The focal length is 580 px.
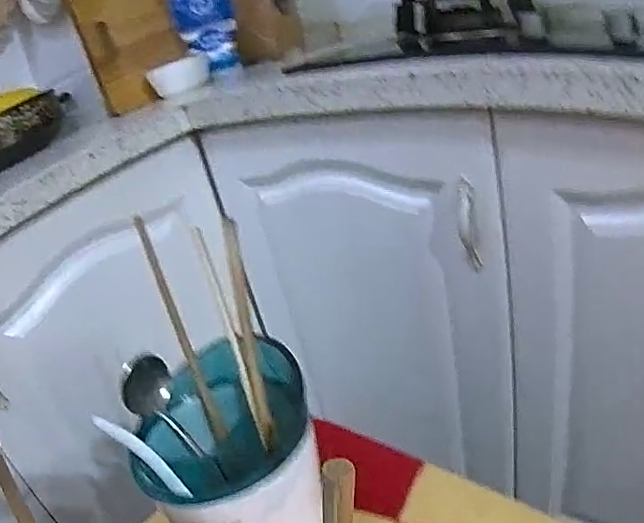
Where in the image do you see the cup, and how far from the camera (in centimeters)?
(240, 504), 29.6 centimeters

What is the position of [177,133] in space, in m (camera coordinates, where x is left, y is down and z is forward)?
(0.199, -0.188, 0.785)

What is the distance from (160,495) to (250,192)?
0.577 meters

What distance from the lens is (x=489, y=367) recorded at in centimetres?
71.1

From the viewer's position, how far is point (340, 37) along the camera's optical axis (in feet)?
4.123

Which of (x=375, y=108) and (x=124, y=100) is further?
(x=124, y=100)

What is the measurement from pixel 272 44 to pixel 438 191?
613 millimetres

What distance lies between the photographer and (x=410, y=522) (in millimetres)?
381

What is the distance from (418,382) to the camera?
31.78 inches

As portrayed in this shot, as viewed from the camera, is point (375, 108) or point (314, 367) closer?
point (375, 108)

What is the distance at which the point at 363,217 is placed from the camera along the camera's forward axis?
72.8 centimetres

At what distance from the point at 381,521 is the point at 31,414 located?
0.505 metres

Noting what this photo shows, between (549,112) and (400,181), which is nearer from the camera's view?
(549,112)

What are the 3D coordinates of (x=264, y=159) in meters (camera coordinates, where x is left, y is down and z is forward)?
(0.077, -0.142, 0.782)

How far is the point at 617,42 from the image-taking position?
0.525 meters

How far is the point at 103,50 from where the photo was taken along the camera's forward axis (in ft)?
3.073

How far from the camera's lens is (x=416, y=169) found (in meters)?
0.642

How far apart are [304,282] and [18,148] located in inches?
22.40
